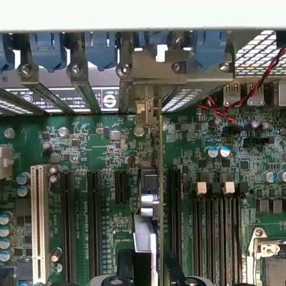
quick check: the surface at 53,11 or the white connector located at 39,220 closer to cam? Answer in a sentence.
Looking at the surface at 53,11 and the white connector located at 39,220, the camera sits closer to the surface at 53,11.
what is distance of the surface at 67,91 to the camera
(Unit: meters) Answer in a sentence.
In camera coordinates, the surface at 67,91 has a depth of 0.142 meters.
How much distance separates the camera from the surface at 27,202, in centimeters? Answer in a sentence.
From the lens, the surface at 27,202 is about 21.8 centimeters away.
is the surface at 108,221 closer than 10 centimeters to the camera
Nope
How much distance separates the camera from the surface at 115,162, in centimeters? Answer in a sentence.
Looking through the camera, the surface at 115,162 is about 23.0 centimeters away.
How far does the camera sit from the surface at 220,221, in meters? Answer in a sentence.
The estimated depth of the surface at 220,221 from the camera is 0.233 meters.
